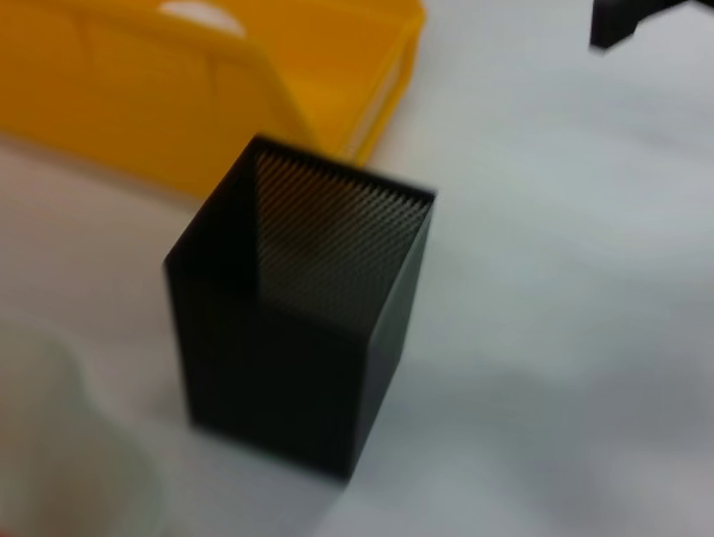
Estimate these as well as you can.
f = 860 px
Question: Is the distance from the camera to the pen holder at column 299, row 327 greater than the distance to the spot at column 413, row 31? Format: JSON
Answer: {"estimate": false}

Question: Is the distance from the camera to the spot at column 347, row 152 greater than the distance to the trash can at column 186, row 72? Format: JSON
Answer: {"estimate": true}

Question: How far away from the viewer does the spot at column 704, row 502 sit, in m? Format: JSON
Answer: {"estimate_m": 0.360}

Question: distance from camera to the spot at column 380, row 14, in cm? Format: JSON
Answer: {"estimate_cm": 46.0}

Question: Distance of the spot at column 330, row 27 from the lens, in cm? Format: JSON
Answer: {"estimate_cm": 47.1}

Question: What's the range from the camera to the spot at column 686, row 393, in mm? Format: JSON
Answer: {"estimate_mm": 394}

